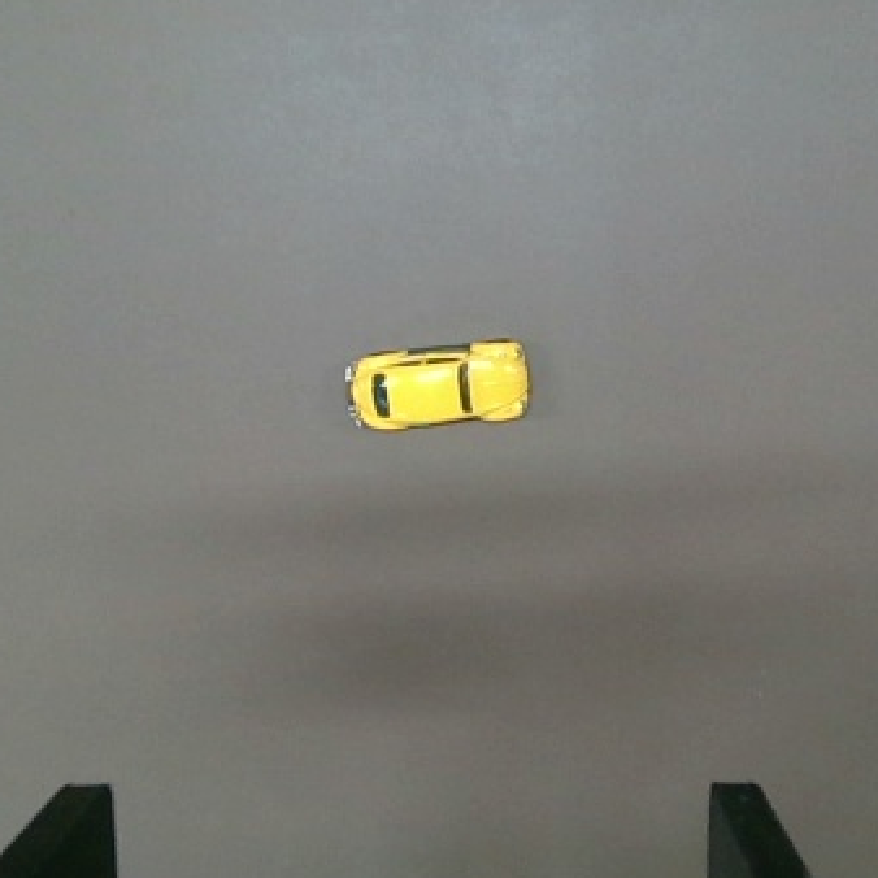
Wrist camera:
Can you estimate how long the small yellow car is (inches)? A rough figure will do.
Answer:
~4 in
Quick check: the small yellow car wider than 4 in? True or false?
Answer:
false
